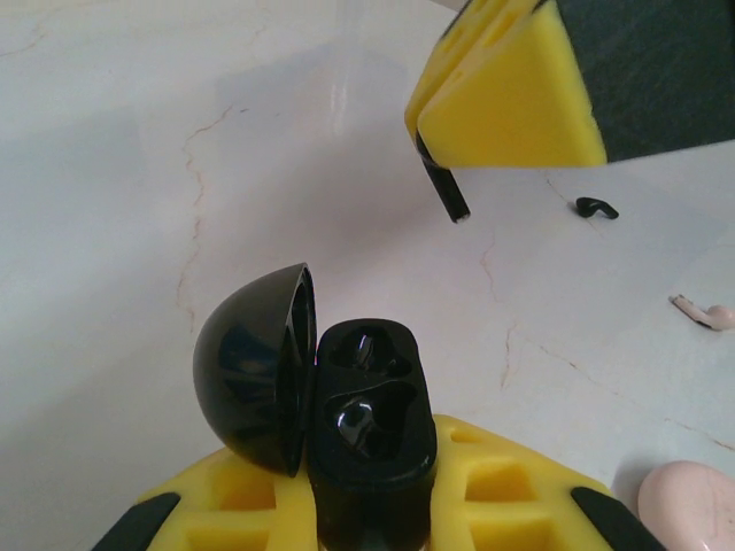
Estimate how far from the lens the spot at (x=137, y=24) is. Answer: 40.7 cm.
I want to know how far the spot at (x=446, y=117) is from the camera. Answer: 10.4 cm.
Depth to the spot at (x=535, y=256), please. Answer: 28.4 cm.
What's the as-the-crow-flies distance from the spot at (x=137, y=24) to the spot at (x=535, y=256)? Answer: 40.3 cm.
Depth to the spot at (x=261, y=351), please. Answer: 6.4 cm.
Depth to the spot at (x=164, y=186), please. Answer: 26.7 cm.
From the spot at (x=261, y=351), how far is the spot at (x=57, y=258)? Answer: 20.6 cm.
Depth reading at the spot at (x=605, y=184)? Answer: 36.1 cm.
